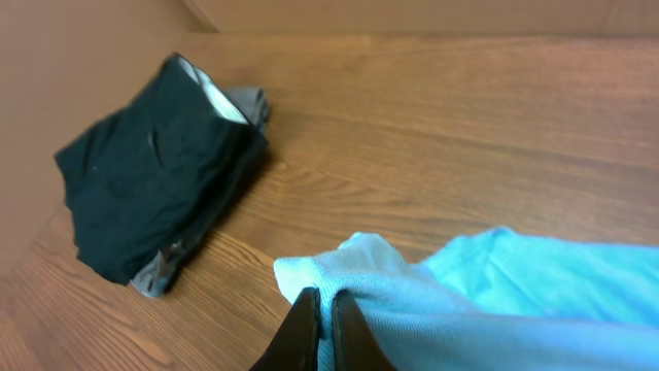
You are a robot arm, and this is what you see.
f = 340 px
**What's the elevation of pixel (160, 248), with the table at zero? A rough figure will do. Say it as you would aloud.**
Three inches.

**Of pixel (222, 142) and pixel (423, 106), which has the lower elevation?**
Pixel (423, 106).

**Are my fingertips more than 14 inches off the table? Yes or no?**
No.

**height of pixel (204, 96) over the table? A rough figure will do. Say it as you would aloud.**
Four inches.

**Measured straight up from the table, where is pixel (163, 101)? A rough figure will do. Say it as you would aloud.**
Four inches.

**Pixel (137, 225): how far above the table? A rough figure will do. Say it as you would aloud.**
Four inches.

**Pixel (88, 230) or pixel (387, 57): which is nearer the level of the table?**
Pixel (387, 57).

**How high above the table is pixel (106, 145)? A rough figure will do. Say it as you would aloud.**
Four inches.

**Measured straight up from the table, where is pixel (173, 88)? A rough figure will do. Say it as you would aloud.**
Five inches.

